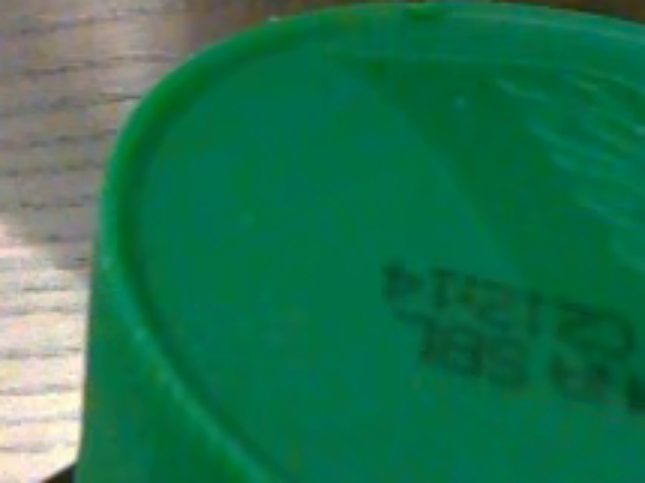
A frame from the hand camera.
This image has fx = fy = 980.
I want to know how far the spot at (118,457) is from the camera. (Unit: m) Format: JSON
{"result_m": 0.063}
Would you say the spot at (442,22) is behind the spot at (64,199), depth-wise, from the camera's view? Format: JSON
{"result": false}
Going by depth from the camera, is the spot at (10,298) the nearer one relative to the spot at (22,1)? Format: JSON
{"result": false}
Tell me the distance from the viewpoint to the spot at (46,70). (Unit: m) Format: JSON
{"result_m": 0.099}
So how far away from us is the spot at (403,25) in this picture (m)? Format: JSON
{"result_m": 0.082}
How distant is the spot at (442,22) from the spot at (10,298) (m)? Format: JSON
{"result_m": 0.061}
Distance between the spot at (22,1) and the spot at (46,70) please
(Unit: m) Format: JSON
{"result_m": 0.007}
